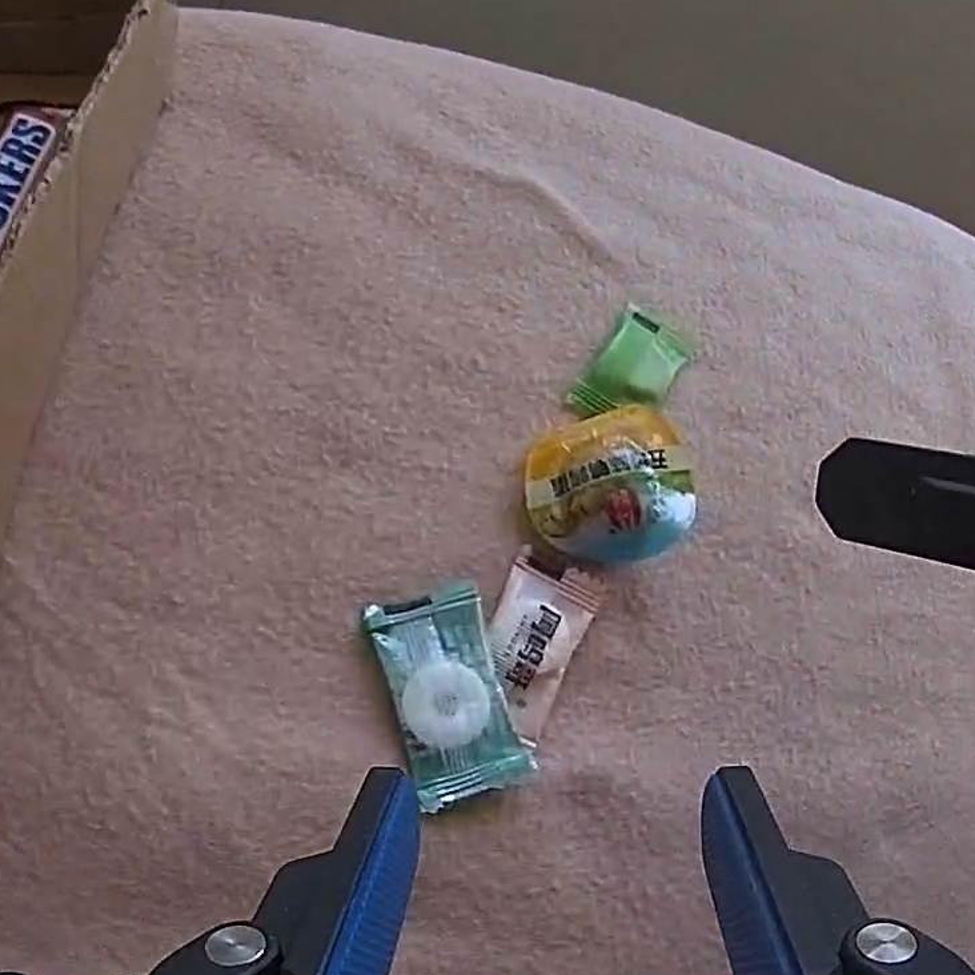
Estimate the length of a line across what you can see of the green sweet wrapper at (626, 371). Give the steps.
True size ≈ 2.3 cm
Endpoints: (597, 352), (665, 398)
Size in pixels = sqrt((665 - 597)^2 + (398 - 352)^2) = 82 px
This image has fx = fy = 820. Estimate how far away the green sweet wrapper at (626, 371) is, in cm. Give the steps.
Depth = focal length * true size / size in pixels = 820 * 2.3 / 82 = 23.0 cm
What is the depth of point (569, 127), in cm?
26.3
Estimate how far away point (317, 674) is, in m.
0.167
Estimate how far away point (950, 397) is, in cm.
28.8
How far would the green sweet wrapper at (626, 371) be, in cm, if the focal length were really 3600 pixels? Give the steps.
Depth = focal length * true size / size in pixels = 3600 * 2.3 / 82 = 101.0 cm
